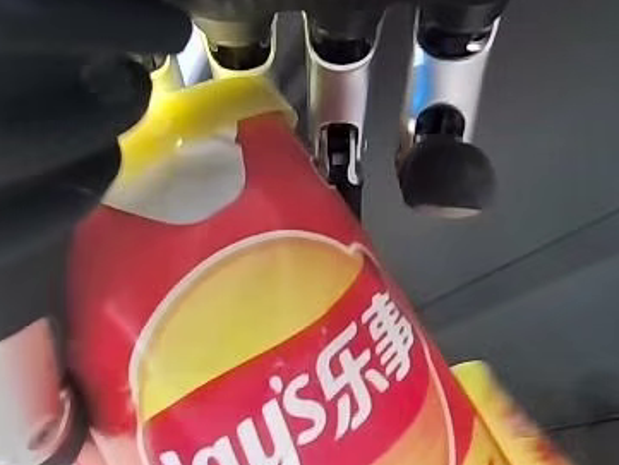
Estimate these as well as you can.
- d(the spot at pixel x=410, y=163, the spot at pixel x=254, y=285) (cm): 5.6
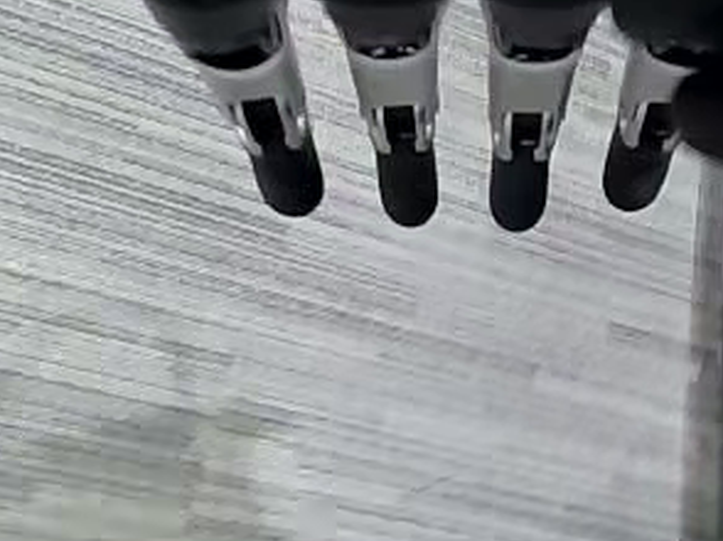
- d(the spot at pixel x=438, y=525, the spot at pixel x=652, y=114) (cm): 51.3
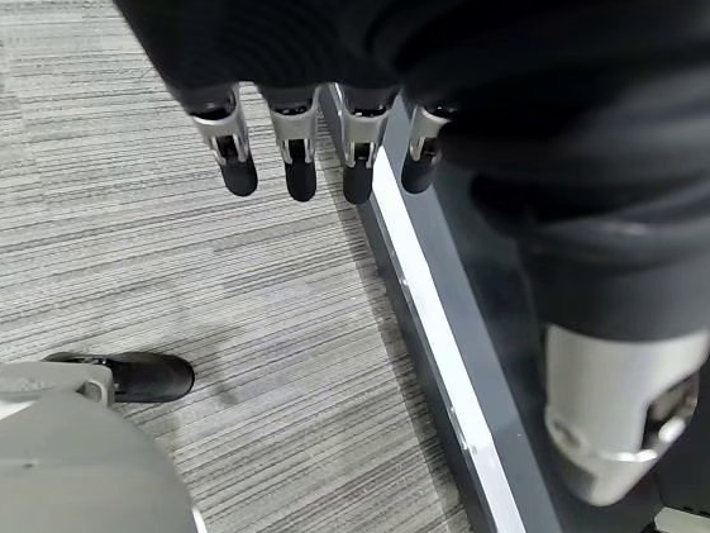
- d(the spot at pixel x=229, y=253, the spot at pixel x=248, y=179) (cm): 45.7
